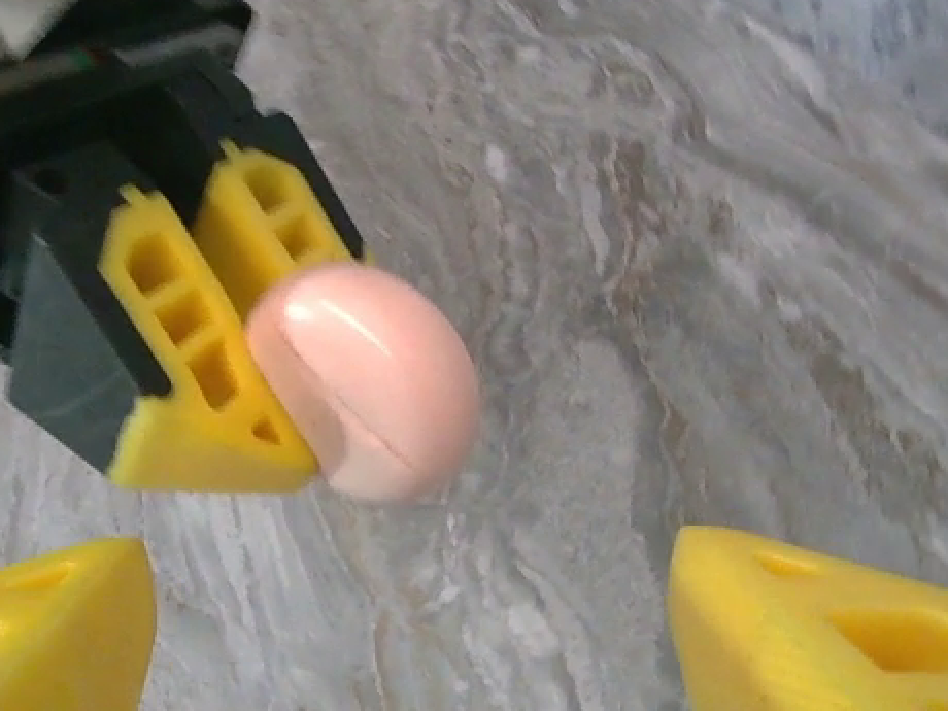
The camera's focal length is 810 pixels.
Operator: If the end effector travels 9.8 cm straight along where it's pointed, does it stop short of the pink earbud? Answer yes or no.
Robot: no
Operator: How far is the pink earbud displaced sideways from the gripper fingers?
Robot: 0.8 cm left
